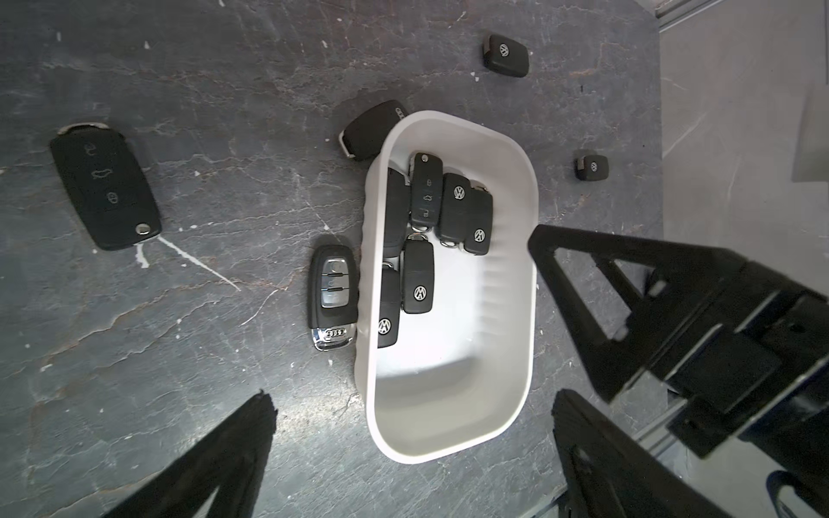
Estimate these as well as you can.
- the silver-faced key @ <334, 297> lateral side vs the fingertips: left
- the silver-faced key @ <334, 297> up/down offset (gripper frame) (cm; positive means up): -5.0
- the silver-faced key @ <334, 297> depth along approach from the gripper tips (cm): 12.9
